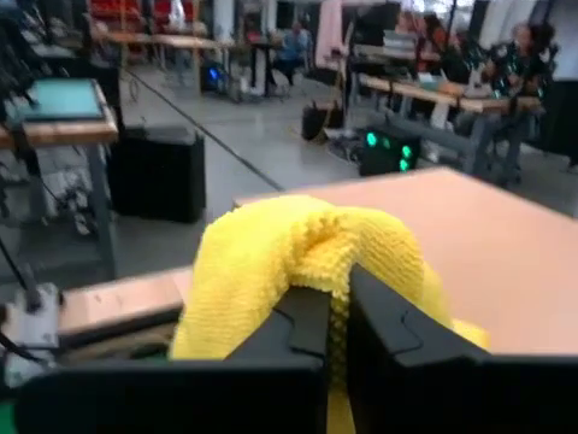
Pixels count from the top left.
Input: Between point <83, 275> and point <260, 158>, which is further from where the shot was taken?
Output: Point <260, 158> sits farther back.
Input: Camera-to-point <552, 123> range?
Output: Approximately 4.20 m.
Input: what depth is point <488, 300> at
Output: Maybe 0.65 m.
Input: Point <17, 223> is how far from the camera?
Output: It's about 2.10 m away.
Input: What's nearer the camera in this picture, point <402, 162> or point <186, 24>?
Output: Closer: point <402, 162>
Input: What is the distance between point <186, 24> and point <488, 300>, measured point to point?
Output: Somewhere around 5.58 m.
